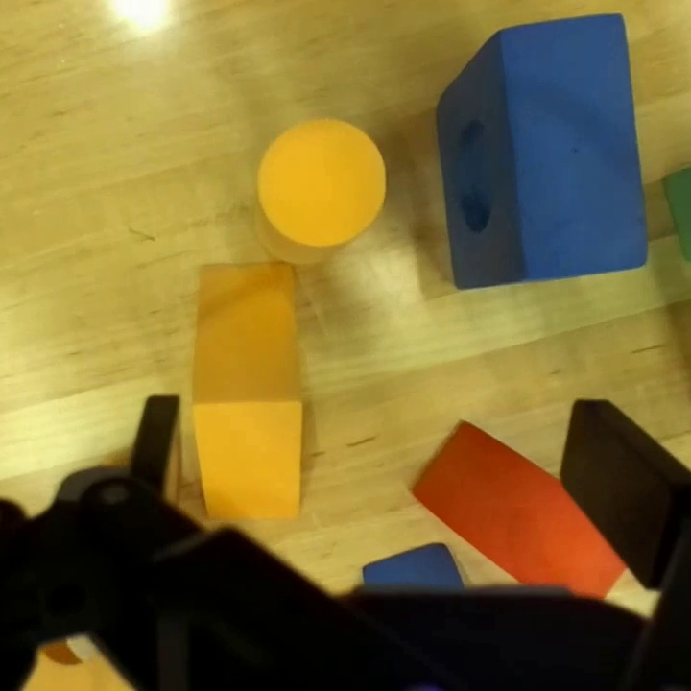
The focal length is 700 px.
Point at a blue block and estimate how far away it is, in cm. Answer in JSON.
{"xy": [577, 154], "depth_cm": 20.5}
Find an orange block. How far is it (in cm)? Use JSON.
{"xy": [249, 423], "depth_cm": 24.1}
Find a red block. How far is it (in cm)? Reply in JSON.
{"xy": [510, 510], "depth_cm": 24.7}
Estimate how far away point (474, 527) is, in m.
0.25
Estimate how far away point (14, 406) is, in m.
0.29
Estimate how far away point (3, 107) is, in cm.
28.6
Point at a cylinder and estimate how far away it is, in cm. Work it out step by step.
Pixel: (322, 187)
Endpoints: (257, 183), (386, 183)
Span in the image = 386 - 257 = 129 px
True span: about 3.8 cm
Depth = focal length * true span / span in the image = 700 * 3.8 / 129 = 20.6 cm
